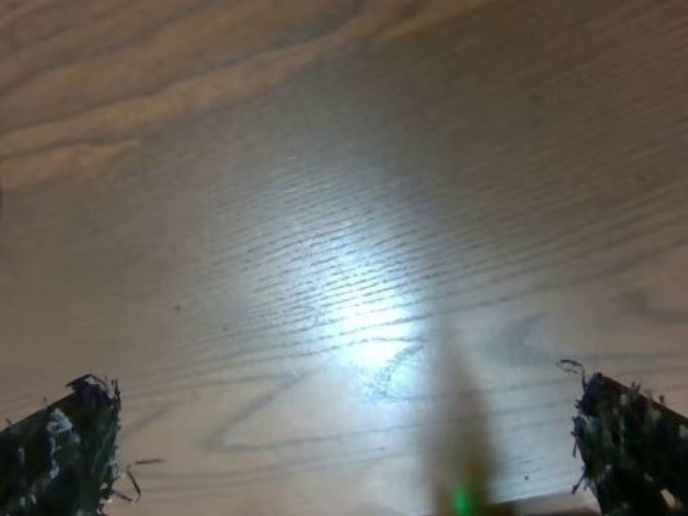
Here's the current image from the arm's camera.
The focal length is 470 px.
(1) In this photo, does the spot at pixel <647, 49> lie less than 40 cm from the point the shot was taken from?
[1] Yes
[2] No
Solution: [1]
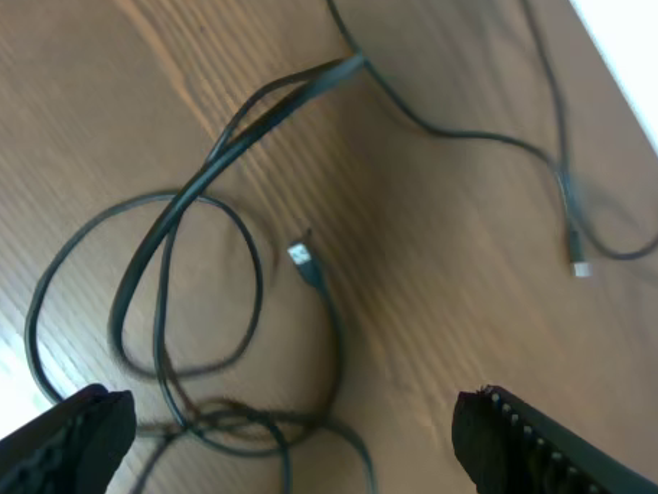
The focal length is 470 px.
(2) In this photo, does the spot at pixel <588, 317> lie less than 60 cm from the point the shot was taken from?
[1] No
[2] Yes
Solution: [2]
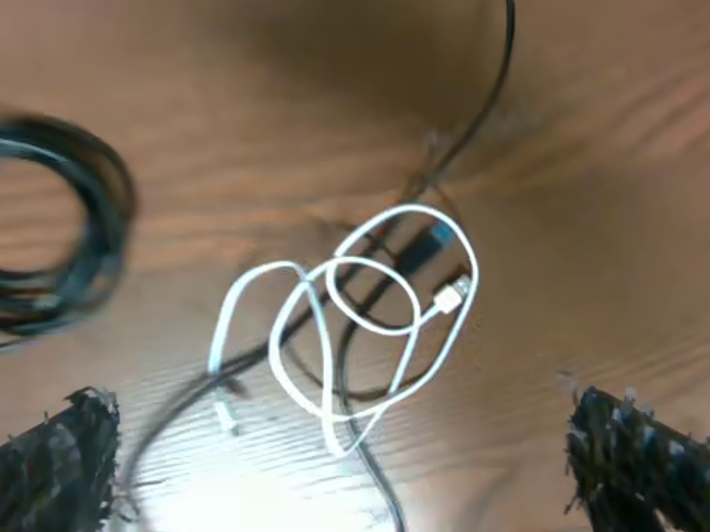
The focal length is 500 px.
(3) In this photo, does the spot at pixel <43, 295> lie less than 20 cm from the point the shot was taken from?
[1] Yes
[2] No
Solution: [2]
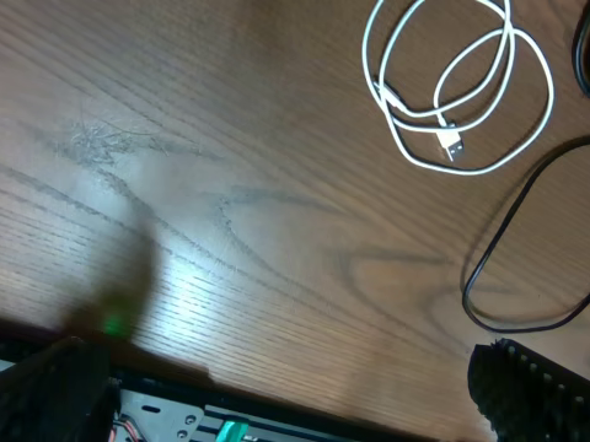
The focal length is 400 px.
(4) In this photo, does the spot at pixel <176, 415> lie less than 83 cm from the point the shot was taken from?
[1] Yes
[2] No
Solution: [1]
